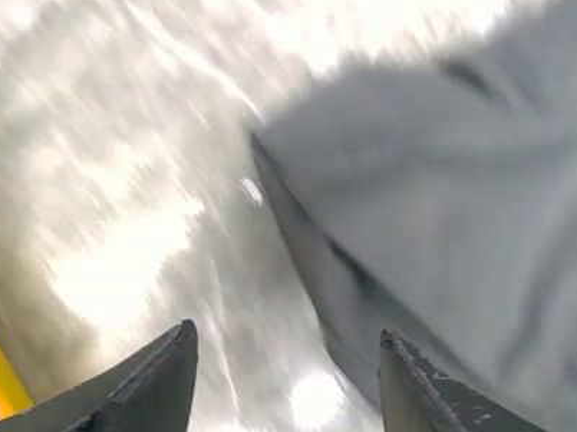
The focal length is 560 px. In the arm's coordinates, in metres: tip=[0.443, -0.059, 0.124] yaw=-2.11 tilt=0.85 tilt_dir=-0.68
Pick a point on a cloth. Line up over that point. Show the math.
Cloth: at (538, 203)
Where the gripper would land: (260, 303)
Error right in the picture ≈ 0.138 m
Error up in the picture ≈ 0.049 m
Picture right, in the arm's axes = (cos(yaw), sin(yaw)) = (cos(-2.11), sin(-2.11)) = (-0.513, -0.858)
Picture up, in the arm's axes = (-sin(yaw), cos(yaw)) = (0.858, -0.513)
Move = error right · picture right + error up · picture up = 0.138 · (-0.513, -0.858) + 0.049 · (0.858, -0.513) = (-0.029, -0.144) m
Target = tip + move = (0.443, -0.059) + (-0.029, -0.144) = (0.414, -0.203) m
Distance to move = √((-0.029)² + (-0.144)²) = 0.147 m
Lined up before moving (within 0.02 m)? 0.147 ≥ 0.02, so no
